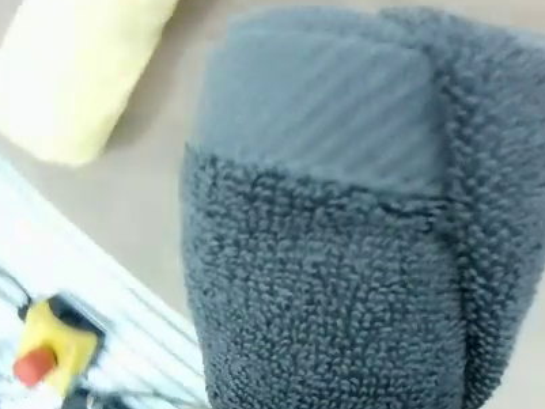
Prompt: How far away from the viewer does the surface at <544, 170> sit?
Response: The depth is 7.3 cm.

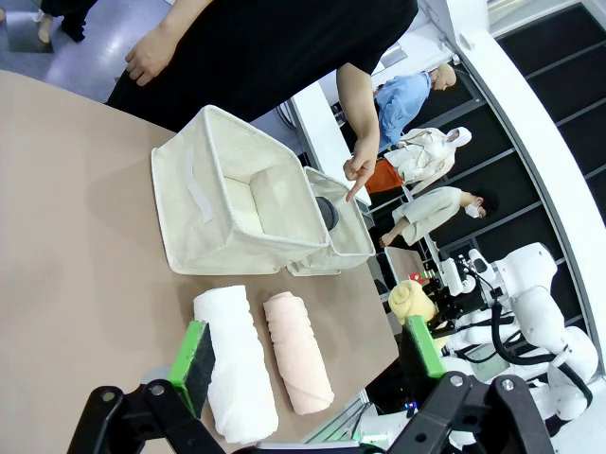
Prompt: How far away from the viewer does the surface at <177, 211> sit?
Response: The depth is 47.5 cm.

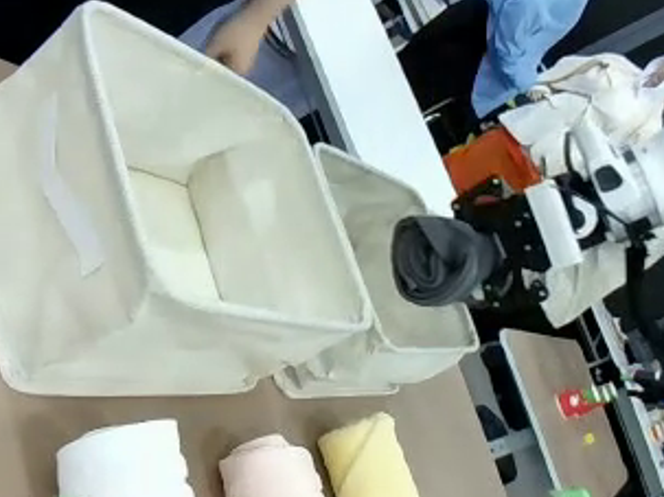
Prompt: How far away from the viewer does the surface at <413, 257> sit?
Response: The depth is 73.2 cm.

